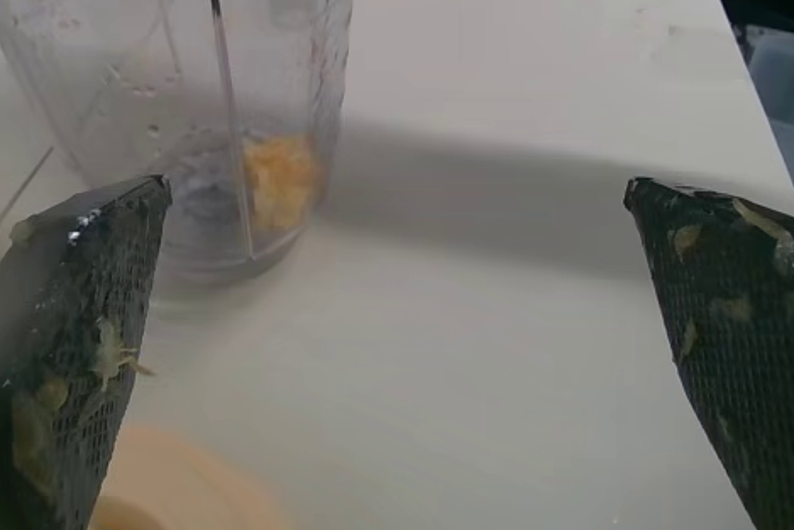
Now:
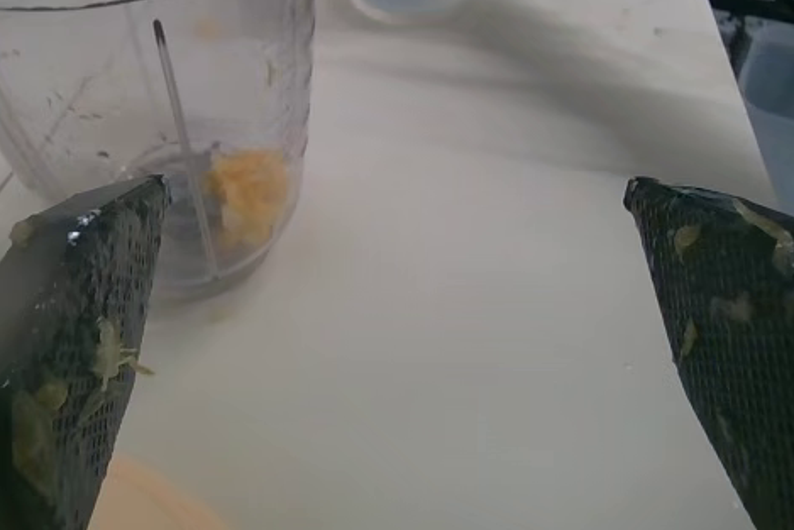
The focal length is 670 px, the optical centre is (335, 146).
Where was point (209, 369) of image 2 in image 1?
[243, 350]
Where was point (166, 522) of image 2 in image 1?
[210, 492]
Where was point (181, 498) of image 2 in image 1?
[224, 470]
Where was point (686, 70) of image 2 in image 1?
[701, 66]
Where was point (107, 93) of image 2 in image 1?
[160, 67]
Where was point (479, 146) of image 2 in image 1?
[501, 137]
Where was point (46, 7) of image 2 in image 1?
out of view
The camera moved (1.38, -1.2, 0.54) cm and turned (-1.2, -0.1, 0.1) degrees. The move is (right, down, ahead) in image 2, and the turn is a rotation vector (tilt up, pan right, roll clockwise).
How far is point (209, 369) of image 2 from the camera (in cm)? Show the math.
Match in image 1: (243, 350)
Lens distortion: small
Corrected for the turn = (243, 350) rotated by (1.2, 0.1, -0.1) degrees = (245, 335)
Shift in x = 245 - 209 = 36 px
Pixels from centre = 245 - 335 = -90 px
Depth = (focal length * move right - pixels from centre * move ahead) / shift = (670 * 1.38 - (-90) * 0.54) / 36 = (924.6 - (-48.6)) / 36 = 973.2 / 36 = 27.0 cm
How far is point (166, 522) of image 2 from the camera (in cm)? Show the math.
Match in image 1: (210, 492)
Lens distortion: small
Corrected for the turn = (210, 492) rotated by (1.2, 0.1, -0.1) degrees = (213, 475)
Shift in x = 213 - 166 = 47 px
Pixels from centre = 213 - 335 = -122 px
Depth = (focal length * move right - pixels from centre * move ahead) / shift = (670 * 1.38 - (-122) * 0.54) / 47 = (924.6 - (-65.88)) / 47 = 990.48 / 47 = 21.1 cm
